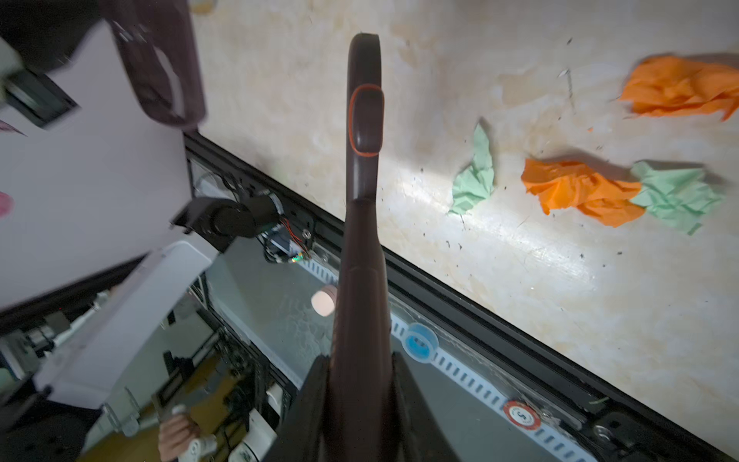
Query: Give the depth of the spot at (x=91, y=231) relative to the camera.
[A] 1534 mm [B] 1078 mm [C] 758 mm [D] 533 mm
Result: D
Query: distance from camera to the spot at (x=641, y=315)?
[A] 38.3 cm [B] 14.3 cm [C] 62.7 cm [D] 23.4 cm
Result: D
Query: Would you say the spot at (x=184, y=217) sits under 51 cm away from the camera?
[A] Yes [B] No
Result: A
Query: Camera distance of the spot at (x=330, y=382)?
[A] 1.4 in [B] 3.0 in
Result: B
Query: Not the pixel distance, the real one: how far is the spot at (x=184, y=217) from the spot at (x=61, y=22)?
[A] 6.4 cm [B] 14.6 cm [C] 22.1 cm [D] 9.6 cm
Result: C
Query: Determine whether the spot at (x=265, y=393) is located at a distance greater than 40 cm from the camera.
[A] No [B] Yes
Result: B
